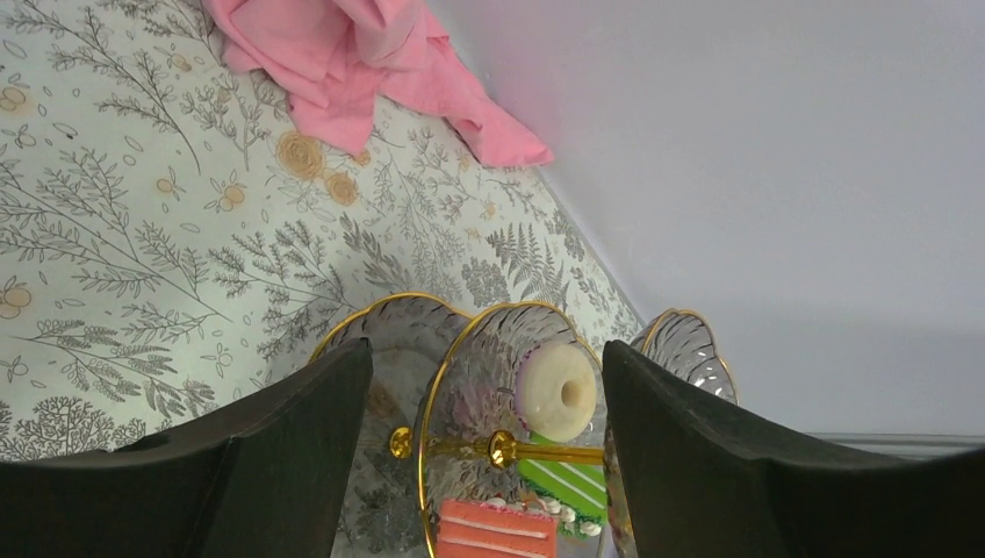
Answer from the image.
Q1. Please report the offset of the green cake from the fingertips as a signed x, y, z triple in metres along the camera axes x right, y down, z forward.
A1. (0.051, 0.112, 0.178)

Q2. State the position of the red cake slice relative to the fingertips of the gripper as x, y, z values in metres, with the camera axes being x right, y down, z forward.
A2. (-0.004, 0.120, 0.131)

